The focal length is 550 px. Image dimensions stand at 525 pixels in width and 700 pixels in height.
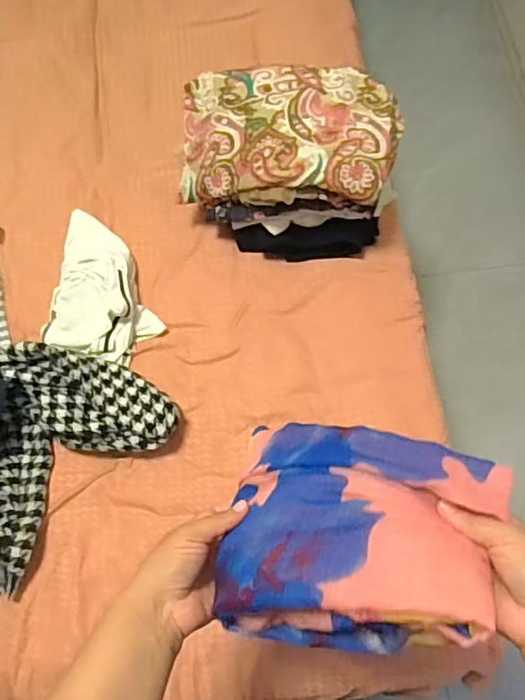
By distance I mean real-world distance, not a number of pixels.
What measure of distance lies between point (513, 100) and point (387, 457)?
1595mm

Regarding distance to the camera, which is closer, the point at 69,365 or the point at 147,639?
the point at 147,639

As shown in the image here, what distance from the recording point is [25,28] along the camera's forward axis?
120.4 cm

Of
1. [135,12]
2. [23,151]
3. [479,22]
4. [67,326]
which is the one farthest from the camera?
[479,22]

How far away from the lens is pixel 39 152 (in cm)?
106.8

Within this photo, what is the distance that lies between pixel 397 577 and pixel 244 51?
3.685 ft

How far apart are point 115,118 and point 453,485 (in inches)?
38.96

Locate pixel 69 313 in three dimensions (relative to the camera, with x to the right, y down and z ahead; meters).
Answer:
(-0.301, -0.054, 0.870)

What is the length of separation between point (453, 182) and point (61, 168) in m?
1.119

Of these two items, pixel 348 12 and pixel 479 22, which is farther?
pixel 479 22

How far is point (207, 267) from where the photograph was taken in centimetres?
96.2

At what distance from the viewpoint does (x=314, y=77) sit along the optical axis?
888 mm

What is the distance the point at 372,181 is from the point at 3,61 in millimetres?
830

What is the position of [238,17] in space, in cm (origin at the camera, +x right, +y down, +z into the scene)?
(-5.1, -69.9, 122.1)

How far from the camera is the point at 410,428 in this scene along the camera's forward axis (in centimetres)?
81.9

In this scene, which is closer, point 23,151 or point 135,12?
point 23,151

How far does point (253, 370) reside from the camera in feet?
2.898

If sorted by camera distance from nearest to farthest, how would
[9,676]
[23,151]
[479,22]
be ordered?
[9,676] → [23,151] → [479,22]

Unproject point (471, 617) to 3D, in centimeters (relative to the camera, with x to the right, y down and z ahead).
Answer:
(14.2, 18.2, 35.8)

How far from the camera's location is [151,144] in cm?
108.2

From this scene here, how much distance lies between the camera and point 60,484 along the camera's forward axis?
0.810m

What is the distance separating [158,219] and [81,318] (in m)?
0.250

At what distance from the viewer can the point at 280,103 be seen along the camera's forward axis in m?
0.873
